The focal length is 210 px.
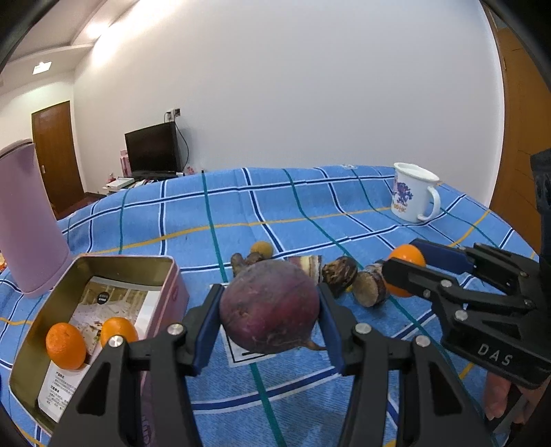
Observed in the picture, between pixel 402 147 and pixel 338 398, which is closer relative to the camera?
pixel 338 398

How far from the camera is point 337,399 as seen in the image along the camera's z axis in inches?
4.34

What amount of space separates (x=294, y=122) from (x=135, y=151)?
5.088ft

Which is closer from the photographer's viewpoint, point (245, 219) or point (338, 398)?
point (338, 398)

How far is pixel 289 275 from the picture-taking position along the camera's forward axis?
0.310 ft

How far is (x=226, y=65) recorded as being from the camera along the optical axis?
1.117 m

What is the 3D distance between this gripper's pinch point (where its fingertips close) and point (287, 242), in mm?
155

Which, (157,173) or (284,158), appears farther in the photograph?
(157,173)

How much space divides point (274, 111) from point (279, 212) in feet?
3.781

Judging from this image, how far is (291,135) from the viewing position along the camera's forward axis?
4.106 ft

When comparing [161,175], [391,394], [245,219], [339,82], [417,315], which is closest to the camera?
[391,394]

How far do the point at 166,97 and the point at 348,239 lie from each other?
1.932m

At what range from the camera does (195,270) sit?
236 mm

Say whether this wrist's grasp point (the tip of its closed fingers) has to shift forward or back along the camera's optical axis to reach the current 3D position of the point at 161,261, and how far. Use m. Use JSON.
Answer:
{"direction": "forward", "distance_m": 0.054}

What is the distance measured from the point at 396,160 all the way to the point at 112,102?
2972 millimetres

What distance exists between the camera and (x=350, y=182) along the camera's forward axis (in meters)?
0.397

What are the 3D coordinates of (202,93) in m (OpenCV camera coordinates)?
(-0.517, -1.089, 1.288)

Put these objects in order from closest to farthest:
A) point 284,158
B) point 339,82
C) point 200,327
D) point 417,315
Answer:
point 200,327, point 417,315, point 339,82, point 284,158

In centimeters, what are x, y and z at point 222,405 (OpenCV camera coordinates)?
(-3.3, 12.0, 11.0)

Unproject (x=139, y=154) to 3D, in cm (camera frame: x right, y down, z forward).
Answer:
(-126.3, -78.4, 164.7)

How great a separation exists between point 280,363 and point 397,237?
258mm

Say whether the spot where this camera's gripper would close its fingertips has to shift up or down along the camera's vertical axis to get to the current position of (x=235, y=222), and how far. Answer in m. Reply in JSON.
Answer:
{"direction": "up", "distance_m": 0.055}

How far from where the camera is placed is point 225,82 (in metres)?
1.189

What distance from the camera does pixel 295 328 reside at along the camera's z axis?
8.6 cm

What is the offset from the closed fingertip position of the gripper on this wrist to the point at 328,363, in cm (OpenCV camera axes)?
(4.6, 6.6, 0.7)

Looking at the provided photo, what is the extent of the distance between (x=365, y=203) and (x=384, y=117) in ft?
3.212

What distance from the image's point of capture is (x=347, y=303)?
193 mm
